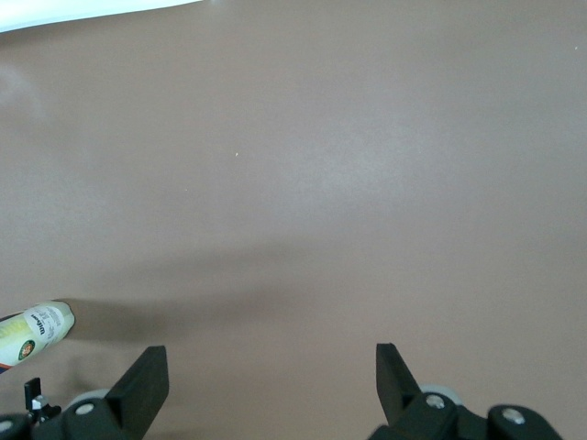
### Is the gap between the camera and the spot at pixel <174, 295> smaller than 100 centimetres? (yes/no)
Yes.

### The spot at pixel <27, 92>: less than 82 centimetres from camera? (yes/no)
Yes.

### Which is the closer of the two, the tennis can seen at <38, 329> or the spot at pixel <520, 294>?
The tennis can seen at <38, 329>.

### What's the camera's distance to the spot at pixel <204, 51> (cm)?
About 59.8 centimetres.

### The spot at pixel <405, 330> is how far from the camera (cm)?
About 62.4 centimetres.

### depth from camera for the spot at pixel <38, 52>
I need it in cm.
About 60.0 centimetres.

